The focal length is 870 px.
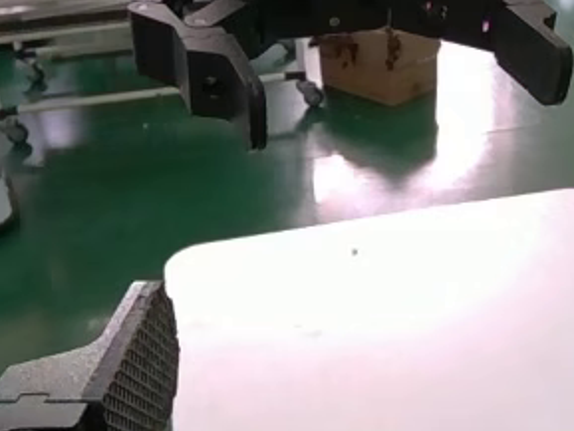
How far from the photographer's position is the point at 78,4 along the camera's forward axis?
9.070ft

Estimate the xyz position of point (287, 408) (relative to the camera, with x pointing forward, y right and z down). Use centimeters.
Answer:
(77.1, 0.1, 17.2)

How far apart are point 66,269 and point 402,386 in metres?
1.368

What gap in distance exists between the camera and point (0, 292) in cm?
195.5

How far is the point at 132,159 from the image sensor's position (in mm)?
2461

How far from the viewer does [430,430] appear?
0.722 m

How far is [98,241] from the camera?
211.0 cm

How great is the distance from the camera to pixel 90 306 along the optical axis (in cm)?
187.4

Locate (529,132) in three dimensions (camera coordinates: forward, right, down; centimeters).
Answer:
(237.7, 67.9, -23.3)

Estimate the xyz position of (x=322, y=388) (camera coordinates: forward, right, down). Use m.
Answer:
(0.786, 0.034, 0.158)

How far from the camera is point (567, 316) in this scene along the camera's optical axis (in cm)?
83.4

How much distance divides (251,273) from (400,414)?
11.02 inches

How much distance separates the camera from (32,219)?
222.6 cm

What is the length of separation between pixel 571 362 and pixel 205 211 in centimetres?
148.1

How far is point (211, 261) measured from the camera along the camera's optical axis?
993 mm

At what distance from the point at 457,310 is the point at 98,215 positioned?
1.491m
